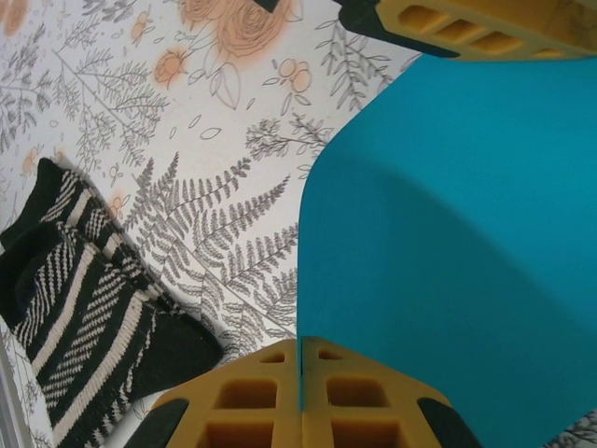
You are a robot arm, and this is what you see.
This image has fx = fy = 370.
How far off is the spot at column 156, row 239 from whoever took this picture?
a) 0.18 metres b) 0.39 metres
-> a
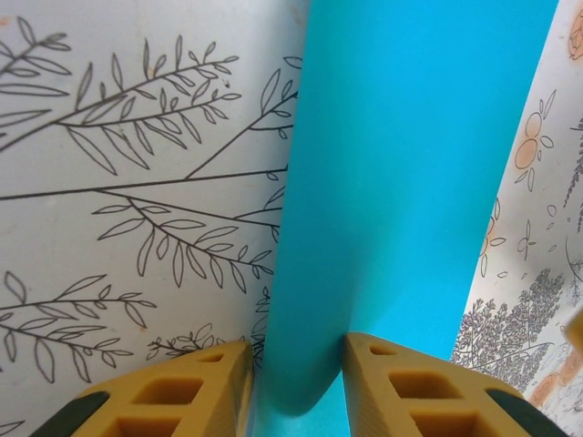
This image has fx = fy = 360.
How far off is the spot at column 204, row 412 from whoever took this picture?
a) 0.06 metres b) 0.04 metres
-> a
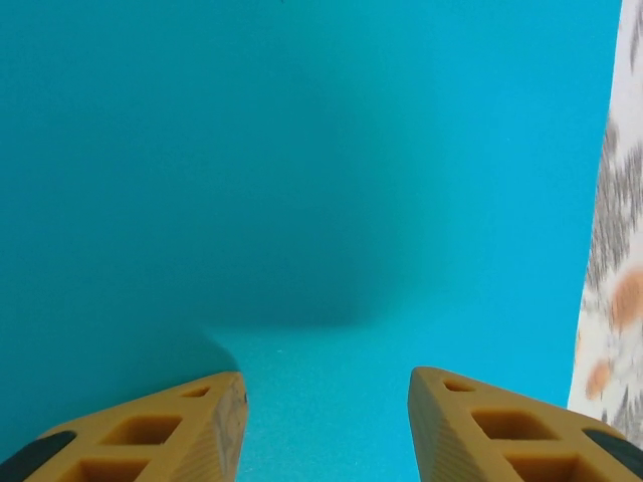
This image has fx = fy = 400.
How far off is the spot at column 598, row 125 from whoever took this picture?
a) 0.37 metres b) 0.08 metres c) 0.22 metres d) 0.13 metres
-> d
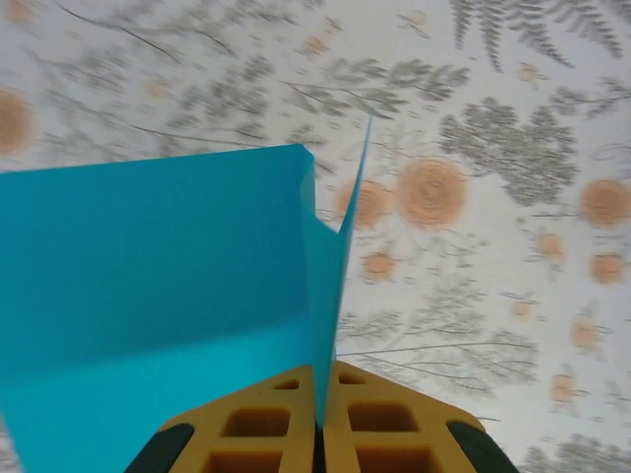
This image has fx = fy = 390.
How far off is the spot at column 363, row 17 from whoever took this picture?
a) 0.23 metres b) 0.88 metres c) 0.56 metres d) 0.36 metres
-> a
